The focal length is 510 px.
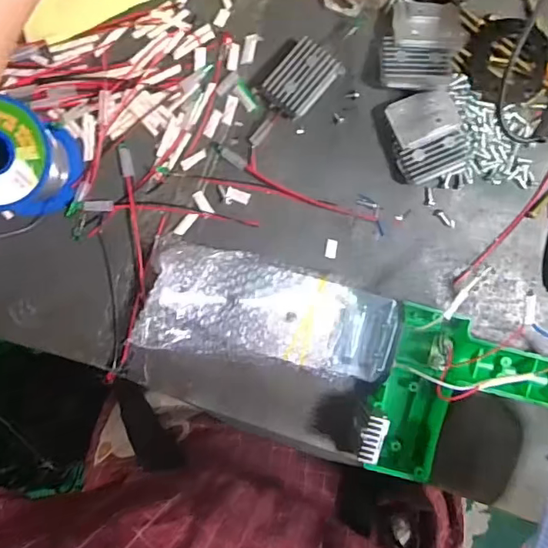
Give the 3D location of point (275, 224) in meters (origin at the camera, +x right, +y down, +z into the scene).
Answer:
(0.001, -0.035, 0.362)

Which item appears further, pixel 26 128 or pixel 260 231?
pixel 260 231

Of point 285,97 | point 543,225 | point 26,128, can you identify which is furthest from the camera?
point 543,225

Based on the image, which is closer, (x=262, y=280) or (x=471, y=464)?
(x=262, y=280)

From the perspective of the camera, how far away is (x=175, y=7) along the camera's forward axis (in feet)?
1.133

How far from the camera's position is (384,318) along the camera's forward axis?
341 millimetres

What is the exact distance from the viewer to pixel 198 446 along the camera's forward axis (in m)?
0.443

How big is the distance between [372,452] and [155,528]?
14.3 cm

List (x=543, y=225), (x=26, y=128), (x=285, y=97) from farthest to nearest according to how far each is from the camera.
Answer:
(x=543, y=225), (x=285, y=97), (x=26, y=128)

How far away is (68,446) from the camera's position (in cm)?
52.9

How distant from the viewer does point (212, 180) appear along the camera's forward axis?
355mm

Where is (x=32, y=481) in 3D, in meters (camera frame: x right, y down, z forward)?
(-0.220, 0.189, 0.467)

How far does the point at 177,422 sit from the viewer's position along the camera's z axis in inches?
18.96

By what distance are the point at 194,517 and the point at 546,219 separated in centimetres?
31.2

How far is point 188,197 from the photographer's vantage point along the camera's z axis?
357 mm

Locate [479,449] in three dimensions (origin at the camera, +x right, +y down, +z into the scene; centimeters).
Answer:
(15.7, 13.4, 39.1)

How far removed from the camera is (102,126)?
347mm

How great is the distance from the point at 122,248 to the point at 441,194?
230 mm

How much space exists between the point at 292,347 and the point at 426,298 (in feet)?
0.348

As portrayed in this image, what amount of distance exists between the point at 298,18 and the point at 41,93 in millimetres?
181

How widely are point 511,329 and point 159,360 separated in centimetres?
25.9

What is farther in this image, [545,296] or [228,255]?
[545,296]

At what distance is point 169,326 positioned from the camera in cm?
34.4
